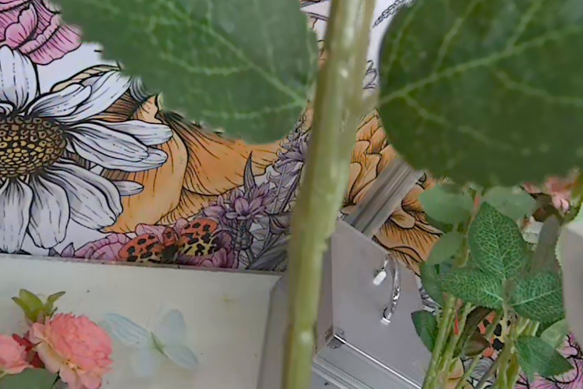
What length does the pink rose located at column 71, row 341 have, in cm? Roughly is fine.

7 centimeters

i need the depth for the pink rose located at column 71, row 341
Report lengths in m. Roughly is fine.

0.46 meters

